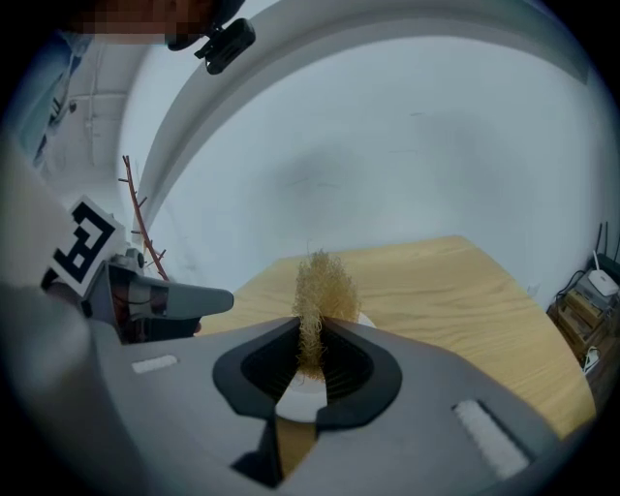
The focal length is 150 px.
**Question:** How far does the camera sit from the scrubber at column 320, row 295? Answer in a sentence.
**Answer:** Relative to the camera, the scrubber at column 320, row 295 sits at a depth of 0.089 meters.

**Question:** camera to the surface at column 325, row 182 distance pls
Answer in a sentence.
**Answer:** Judging by eye, the surface at column 325, row 182 is 0.380 meters from the camera.

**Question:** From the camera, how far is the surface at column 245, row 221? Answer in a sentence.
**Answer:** The camera's distance to the surface at column 245, row 221 comes out to 0.534 meters.

